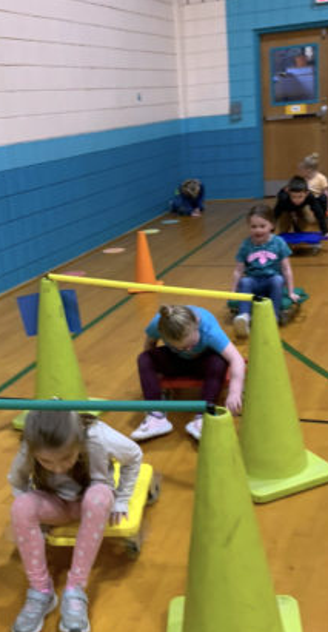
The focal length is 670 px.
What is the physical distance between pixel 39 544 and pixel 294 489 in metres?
0.91

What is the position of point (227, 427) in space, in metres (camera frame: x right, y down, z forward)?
(0.14, 0.25, 1.48)

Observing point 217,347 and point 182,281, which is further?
point 182,281

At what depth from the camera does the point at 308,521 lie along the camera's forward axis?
2109 mm

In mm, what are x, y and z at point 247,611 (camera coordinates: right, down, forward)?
(192, 682, 1521)

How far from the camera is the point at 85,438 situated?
5.94 feet

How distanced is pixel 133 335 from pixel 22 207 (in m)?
2.04

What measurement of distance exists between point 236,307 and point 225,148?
531 cm

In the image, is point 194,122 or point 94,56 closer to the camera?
point 94,56

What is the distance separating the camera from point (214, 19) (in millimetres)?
8760

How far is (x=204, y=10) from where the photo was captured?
8778 millimetres

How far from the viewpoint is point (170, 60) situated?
8.75 m

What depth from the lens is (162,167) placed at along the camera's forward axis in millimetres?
8499

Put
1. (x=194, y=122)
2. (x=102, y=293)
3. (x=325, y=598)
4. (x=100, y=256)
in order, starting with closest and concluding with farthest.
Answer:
(x=325, y=598), (x=102, y=293), (x=100, y=256), (x=194, y=122)

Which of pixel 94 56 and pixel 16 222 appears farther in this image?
pixel 94 56

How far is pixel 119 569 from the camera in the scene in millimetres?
1984

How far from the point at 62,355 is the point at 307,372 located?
4.02 ft

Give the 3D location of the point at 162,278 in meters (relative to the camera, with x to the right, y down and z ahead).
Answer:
(-0.01, -0.30, 5.40)

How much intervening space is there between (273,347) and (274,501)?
52cm

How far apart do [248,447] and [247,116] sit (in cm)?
730

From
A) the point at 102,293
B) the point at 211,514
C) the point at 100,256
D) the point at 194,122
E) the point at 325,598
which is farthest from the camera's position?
the point at 194,122

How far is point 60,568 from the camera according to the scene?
2012mm

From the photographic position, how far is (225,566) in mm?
1514
